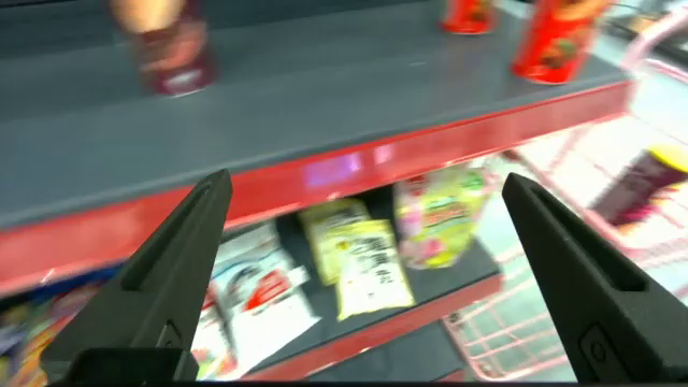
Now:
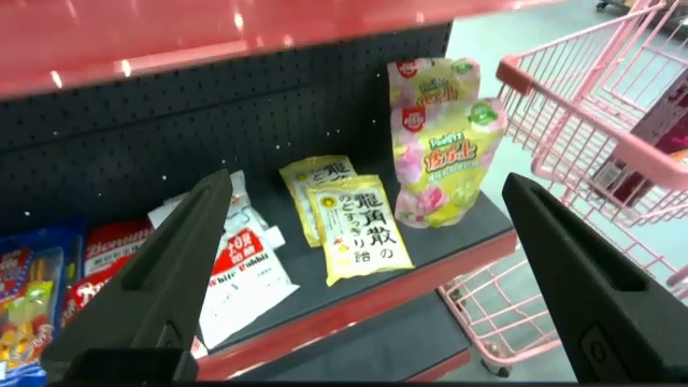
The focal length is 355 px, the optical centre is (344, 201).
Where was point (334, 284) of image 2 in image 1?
[345, 320]
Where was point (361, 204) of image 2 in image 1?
[371, 248]
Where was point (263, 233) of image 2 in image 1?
[290, 273]
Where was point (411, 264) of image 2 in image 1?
[412, 302]
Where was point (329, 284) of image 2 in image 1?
[340, 320]
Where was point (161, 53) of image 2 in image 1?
[254, 210]
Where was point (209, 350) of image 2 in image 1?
[246, 371]
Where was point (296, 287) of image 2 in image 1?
[315, 320]
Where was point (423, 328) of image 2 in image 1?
[422, 348]
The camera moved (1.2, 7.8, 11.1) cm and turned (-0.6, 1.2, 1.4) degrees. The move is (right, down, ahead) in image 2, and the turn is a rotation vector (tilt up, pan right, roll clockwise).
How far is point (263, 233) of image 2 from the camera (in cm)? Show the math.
In image 1: (290, 273)
Lens distortion: small
Without the rotation = (290, 273) rotated by (0.6, -1.2, -1.4) degrees = (284, 271)
Shift in y = 271 − 233 = 38 px
Pixels from centre = 271 − 201 = 70 px
Depth = (focal length × move down − pixels from centre × move ahead) ÷ shift = (355 × 7.8 − 70 × 11.1) ÷ 38 = (2769 − 777) ÷ 38 = 1992 ÷ 38 = 52.4 cm
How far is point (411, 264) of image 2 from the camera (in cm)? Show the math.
In image 1: (412, 302)
Lens distortion: small
Without the rotation = (412, 302) rotated by (0.6, -1.2, -1.4) degrees = (407, 296)
Shift in y = 296 − 264 = 32 px
Pixels from centre = 296 − 201 = 95 px
Depth = (focal length × move down − pixels from centre × move ahead) ÷ shift = (355 × 7.8 − 95 × 11.1) ÷ 32 = (2769 − 1054.5) ÷ 32 = 1714.5 ÷ 32 = 53.6 cm
